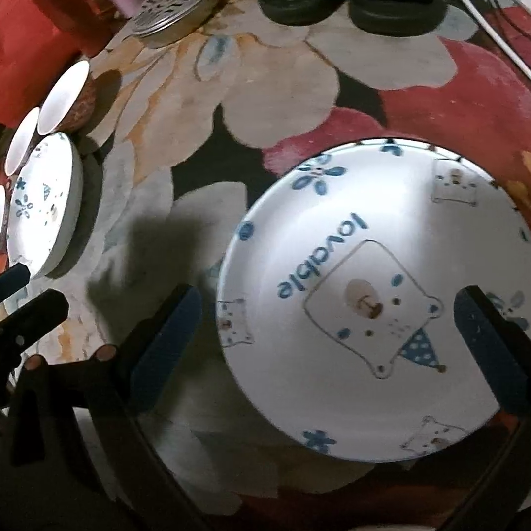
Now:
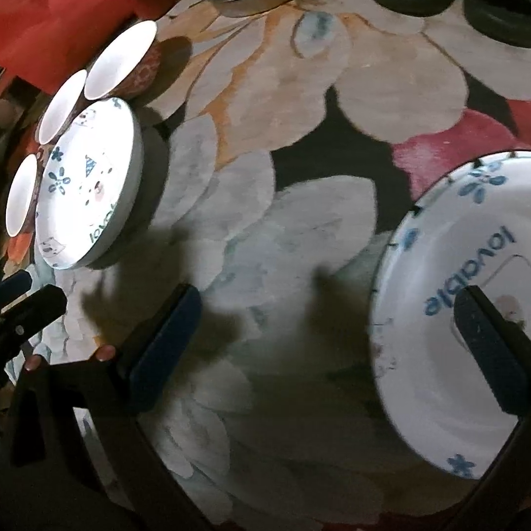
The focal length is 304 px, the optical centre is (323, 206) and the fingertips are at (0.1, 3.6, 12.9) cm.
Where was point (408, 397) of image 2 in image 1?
[261, 369]
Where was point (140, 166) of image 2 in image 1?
[80, 190]
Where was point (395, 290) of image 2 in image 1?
[239, 276]
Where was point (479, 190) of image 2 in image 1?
[317, 182]
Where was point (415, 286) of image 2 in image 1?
[265, 272]
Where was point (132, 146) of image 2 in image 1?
[72, 173]
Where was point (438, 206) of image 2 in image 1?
[272, 200]
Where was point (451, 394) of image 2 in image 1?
[308, 369]
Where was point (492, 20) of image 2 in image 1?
[369, 16]
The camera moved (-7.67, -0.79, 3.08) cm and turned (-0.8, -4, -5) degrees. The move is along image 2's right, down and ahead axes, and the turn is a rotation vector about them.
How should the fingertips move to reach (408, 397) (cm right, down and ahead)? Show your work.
In image 1: (261, 369)
Lens distortion: too large to triangulate
Estimated depth ≈ 12.9 cm
Right of the camera ≈ 4.4 cm
Down from the camera ≈ 9.8 cm
Offset = (right, down, depth) - fingertips = (4.4, 9.8, 12.9) - (0.1, 3.6, 12.9) = (4.3, 6.2, 0.0) cm
Would the fingertips close on that exact spot? no
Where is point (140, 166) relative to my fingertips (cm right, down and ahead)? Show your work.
In image 1: (80, 190)
Lens distortion: too large to triangulate
Estimated depth ≈ 22.9 cm
Right of the camera ≈ -16.0 cm
Down from the camera ≈ -3.5 cm
Offset = (right, down, depth) - fingertips = (-16.0, -3.5, 22.9) - (0.1, 3.6, 12.9) = (-16.1, -7.1, 10.0) cm
Would the fingertips close on that exact spot? no
